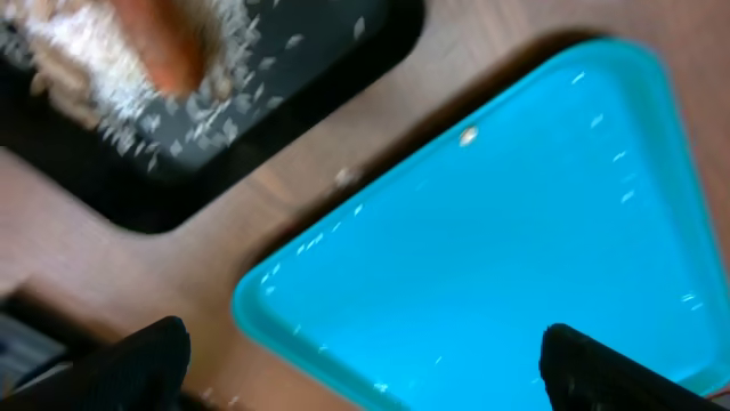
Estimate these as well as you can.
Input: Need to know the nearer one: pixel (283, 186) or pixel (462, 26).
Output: Pixel (462, 26), by the look of it.
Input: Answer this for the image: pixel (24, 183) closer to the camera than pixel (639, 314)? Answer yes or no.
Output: Yes.
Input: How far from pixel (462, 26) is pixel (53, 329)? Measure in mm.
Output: Roughly 340 millimeters in a straight line.
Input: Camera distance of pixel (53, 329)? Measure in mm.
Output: It's 267 millimeters away.
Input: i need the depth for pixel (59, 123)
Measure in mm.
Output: I'd say 187 millimeters.
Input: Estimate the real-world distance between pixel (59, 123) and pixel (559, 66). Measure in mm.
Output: Around 261 millimeters.
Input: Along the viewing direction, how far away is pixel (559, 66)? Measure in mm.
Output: The depth is 194 millimeters.
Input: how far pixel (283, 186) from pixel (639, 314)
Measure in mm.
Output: Looks like 319 millimeters.
